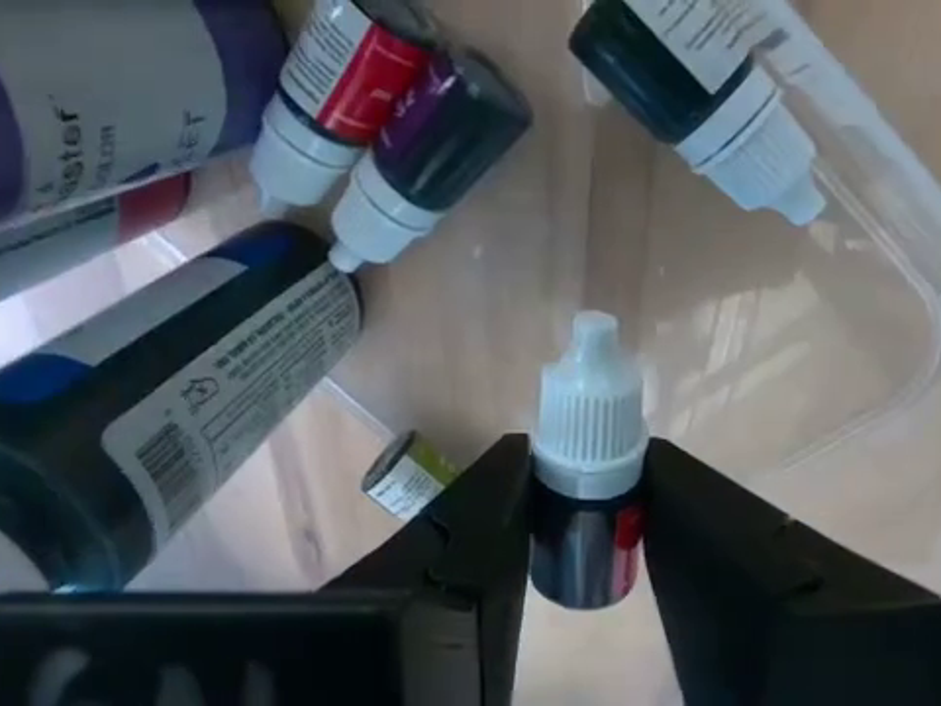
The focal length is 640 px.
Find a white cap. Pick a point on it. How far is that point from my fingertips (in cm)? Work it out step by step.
Where the fingertips would meet: pixel (594, 469), depth ≈ 11.0 cm
White cap: pixel (591, 440), depth ≈ 8.8 cm
Ahead = object depth − fingertip depth = 8.8 − 11.0 = -2.2 cm
Right of the fingertips ≈ -0.2 cm
Down from the fingertips ≈ -0.8 cm
Straight-line distance = √(ahead² + right² + down²) = √((-2.2)² + (-0.2)² + (-0.8)²) = 2.3 cm
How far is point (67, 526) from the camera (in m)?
0.08
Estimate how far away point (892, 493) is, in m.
0.14
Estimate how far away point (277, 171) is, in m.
0.12
